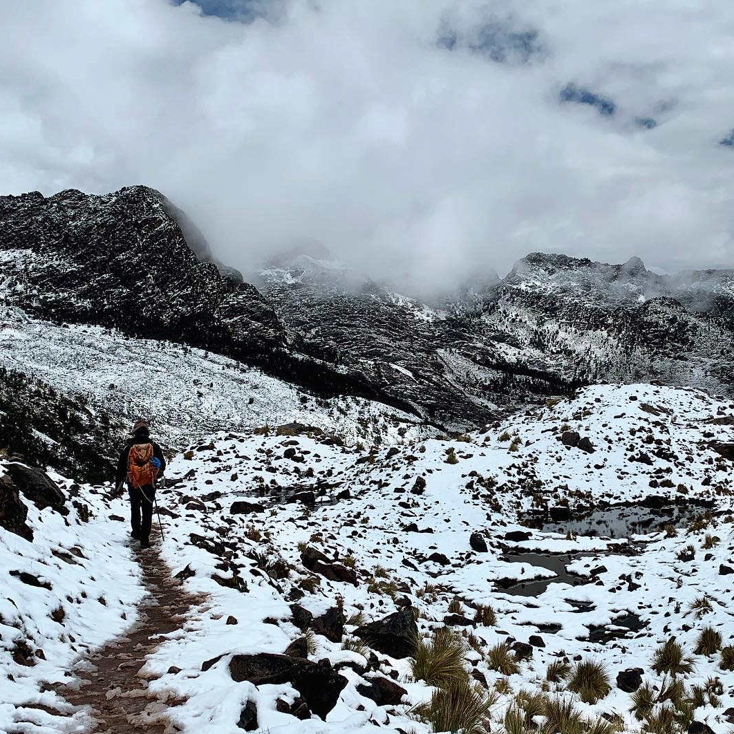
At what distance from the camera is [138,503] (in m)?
14.3

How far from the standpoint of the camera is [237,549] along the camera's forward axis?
14431mm

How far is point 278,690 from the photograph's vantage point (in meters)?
5.57

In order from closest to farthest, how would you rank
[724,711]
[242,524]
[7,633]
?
1. [7,633]
2. [724,711]
3. [242,524]

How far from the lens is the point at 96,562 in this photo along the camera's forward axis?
433 inches

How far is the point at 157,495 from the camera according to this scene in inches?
1024

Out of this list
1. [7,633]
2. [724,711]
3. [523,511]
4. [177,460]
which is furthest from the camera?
[177,460]

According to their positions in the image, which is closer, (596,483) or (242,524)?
(242,524)

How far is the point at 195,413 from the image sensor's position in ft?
203

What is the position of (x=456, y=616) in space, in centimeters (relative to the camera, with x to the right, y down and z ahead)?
(174, 491, 1177)

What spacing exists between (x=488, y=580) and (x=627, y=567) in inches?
138

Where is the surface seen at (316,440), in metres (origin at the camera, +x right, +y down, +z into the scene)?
(-2.98, 4.35, 35.01)

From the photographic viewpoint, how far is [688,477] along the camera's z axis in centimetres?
2518

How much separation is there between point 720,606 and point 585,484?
45.5 ft

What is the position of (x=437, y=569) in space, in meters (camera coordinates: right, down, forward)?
(2.00, 5.79, 17.15)

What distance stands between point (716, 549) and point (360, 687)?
11.9 metres

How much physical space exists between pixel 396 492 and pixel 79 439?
33.4 m

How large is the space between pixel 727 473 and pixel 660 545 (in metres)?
10.2

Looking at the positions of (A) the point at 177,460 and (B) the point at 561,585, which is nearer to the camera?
(B) the point at 561,585

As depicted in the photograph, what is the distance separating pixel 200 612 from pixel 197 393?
6016 cm

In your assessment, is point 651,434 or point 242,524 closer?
point 242,524

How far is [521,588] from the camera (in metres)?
15.2

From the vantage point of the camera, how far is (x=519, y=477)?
24614mm
